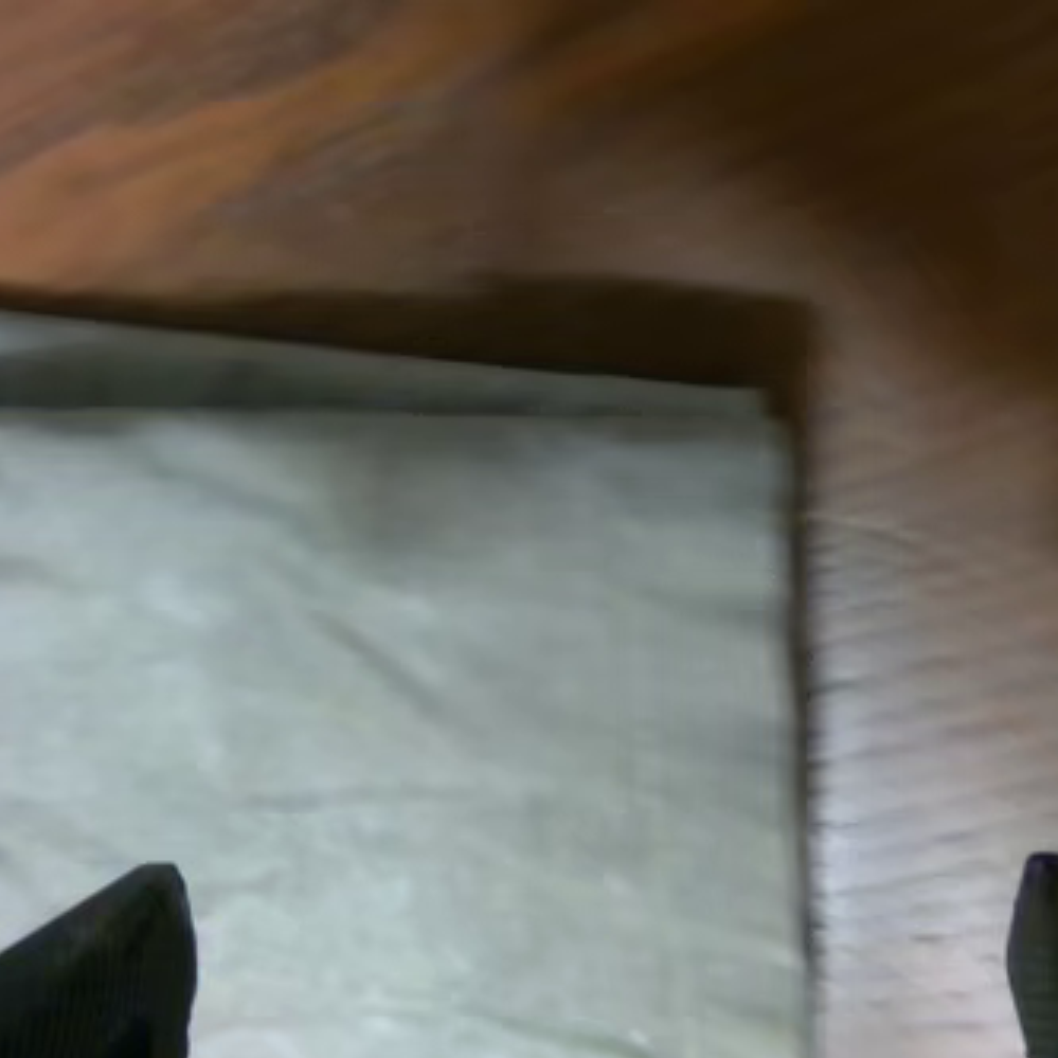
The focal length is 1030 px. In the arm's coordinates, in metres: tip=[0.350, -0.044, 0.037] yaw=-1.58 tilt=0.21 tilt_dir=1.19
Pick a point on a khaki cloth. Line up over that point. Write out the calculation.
Khaki cloth: at (223, 665)
Spot straight below the gripper: (665, 699)
Gap right in the image ≈ -0.066 m
Gap up in the image ≈ -0.002 m
Image right, in the arm's axes = (cos(yaw), sin(yaw)) = (cos(-1.58), sin(-1.58)) = (-0.009, -1.000)
Image up, in the arm's axes = (-sin(yaw), cos(yaw)) = (1.000, -0.009)
Move = gap right · image right + gap up · image up = -0.066 · (-0.009, -1.000) + (-0.002) · (1.000, -0.009) = (-0.001, 0.066) m
Goal = tip + move = (0.350, -0.044) + (-0.001, 0.066) = (0.349, 0.022) m
Length of the move = √((-0.001)² + 0.066²) = 0.066 m
Lined up to begin with (within 0.02 m)? 0.066 ≥ 0.02, so no
